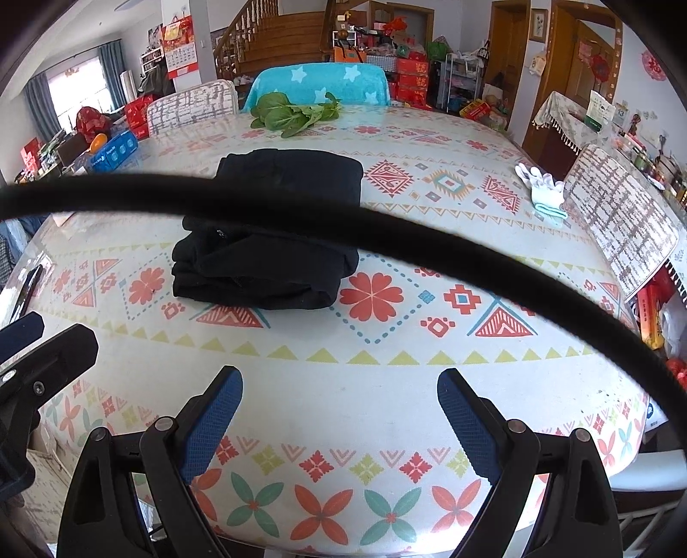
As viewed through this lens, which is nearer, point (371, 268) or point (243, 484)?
point (243, 484)

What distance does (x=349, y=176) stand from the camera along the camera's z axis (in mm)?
245

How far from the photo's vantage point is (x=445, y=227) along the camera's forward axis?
0.920 ft

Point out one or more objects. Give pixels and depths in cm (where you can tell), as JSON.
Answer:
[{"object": "pants", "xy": [275, 241], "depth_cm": 19.4}, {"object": "black cable", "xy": [430, 241]}]

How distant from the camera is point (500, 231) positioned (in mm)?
281

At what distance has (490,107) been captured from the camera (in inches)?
87.24

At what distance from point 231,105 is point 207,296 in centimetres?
81.0

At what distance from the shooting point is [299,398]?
177mm

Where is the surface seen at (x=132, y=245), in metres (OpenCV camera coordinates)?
(-0.290, -0.070, 0.280)

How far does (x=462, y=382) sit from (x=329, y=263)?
0.421ft

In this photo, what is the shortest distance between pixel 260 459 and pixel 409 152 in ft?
1.549

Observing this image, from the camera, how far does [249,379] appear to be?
185 mm

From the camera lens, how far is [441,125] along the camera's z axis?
0.509 m

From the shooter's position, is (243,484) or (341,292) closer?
(243,484)

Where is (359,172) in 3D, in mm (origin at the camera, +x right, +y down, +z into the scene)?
(21, -133, 263)

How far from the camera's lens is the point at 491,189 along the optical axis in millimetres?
339

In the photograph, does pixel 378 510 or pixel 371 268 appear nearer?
pixel 378 510

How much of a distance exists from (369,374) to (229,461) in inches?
4.81
